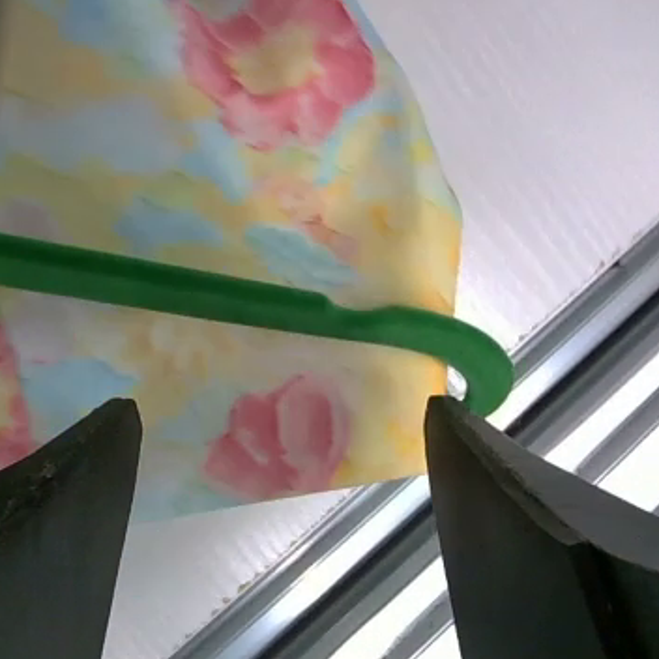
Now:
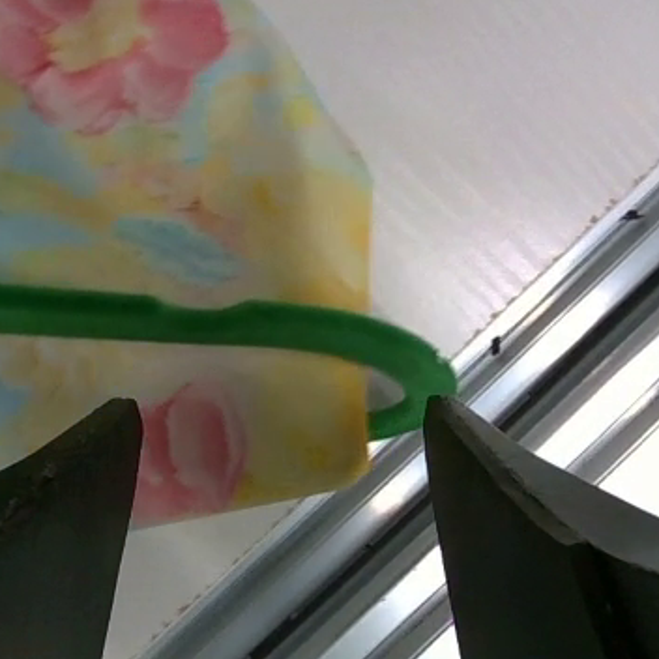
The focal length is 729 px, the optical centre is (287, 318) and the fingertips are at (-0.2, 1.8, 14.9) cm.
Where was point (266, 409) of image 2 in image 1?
[369, 400]
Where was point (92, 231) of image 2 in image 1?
[227, 233]
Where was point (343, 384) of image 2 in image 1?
[431, 383]
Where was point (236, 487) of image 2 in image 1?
[337, 468]
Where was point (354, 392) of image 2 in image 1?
[438, 390]
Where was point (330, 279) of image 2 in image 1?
[432, 294]
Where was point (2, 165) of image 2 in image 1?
[175, 166]
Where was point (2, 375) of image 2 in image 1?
[114, 359]
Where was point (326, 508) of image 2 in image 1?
[371, 498]
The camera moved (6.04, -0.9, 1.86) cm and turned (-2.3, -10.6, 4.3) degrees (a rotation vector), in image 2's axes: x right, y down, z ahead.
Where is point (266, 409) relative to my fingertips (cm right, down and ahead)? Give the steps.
Same point in image 1: (369, 400)
Lens distortion: small
Without the rotation = (369, 400) rotated by (2.3, 10.6, -4.3) degrees = (515, 361)
Disparity in x = 515 - 266 = 249 px
Pixels from centre = 515 - 287 = 228 px
Depth = (focal length * move right - pixels from centre * move ahead) / disparity = (729 * 6.04 - 228 * 1.86) / 249 = (4403.16 - 424.08) / 249 = 3979.08 / 249 = 16.0 cm
Right of the camera = (x - centre x) * depth / focal length = (266 - 287) * 16.0 / 729 = -0.5 cm
Down from the camera = (y - centre y) * depth / focal length = (409 - 318) * 16.0 / 729 = 2.0 cm
Offset = (right, down, depth) - fingertips = (-0.5, 2.0, 16.0) - (-0.2, 1.8, 14.9) = (-0.3, 0.2, 1.1) cm
Between the fingers? yes
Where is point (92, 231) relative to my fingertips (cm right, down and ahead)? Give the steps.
Same point in image 1: (227, 233)
Lens distortion: small
Without the rotation = (227, 233) rotated by (2.3, 10.6, -4.3) degrees = (355, 203)
Disparity in x = 355 - 92 = 263 px
Pixels from centre = 355 - 287 = 68 px
Depth = (focal length * move right - pixels from centre * move ahead) / disparity = (729 * 6.04 - 68 * 1.86) / 263 = (4403.16 - 126.48) / 263 = 4276.68 / 263 = 16.3 cm
Right of the camera = (x - centre x) * depth / focal length = (92 - 287) * 16.3 / 729 = -4.4 cm
Down from the camera = (y - centre y) * depth / focal length = (231 - 318) * 16.3 / 729 = -1.9 cm
Offset = (right, down, depth) - fingertips = (-4.4, -1.9, 16.3) - (-0.2, 1.8, 14.9) = (-4.2, -3.7, 1.4) cm
Between the fingers? no
